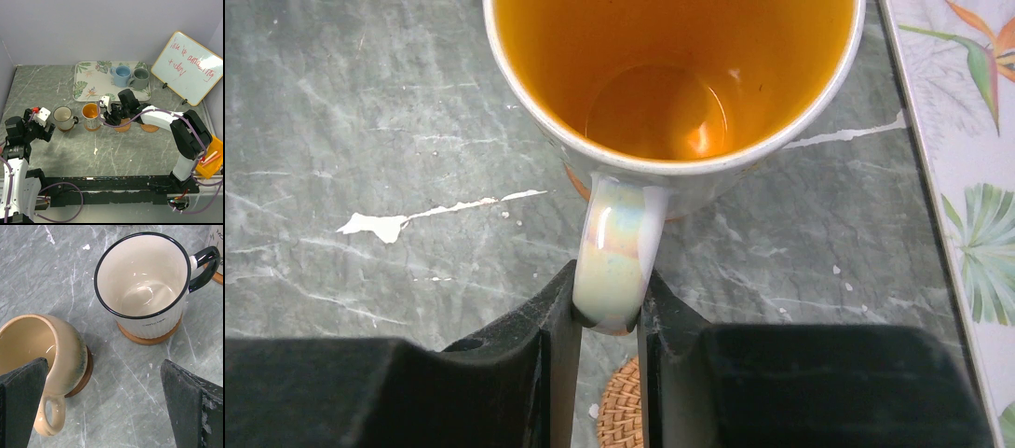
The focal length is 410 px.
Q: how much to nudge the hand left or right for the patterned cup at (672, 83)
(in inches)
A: 1.0 in to the right
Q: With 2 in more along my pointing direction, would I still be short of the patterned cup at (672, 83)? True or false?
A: True
